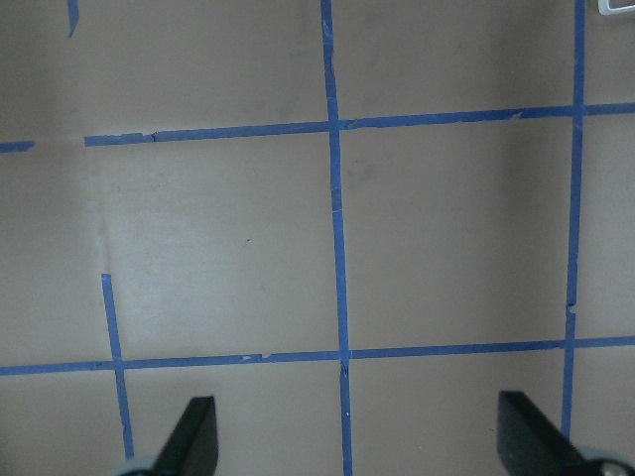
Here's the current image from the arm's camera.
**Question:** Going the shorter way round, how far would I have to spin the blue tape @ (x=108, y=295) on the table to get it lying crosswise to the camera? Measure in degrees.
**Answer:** 87

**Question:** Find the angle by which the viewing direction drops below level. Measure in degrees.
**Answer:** 80

